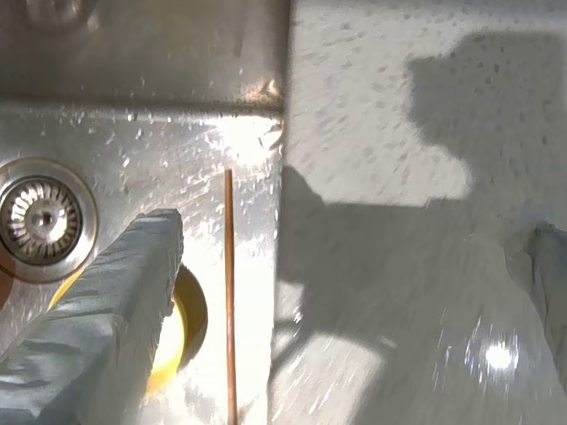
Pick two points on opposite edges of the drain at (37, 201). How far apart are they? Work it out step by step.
Actual size ≈ 12.1 cm
Edge pixels: (37, 158), (37, 282)
Size in the image = 282 - 158 = 124 px
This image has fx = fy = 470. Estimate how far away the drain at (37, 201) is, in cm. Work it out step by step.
Distance from the camera = focal length × actual size / size in the image = 470 × 12.1 / 124 = 45.9 cm
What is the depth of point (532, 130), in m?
0.21
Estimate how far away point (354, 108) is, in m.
0.22
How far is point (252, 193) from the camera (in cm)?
43.2
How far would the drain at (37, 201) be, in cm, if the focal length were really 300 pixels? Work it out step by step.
Distance from the camera = focal length × actual size / size in the image = 300 × 12.1 / 124 = 29.3 cm
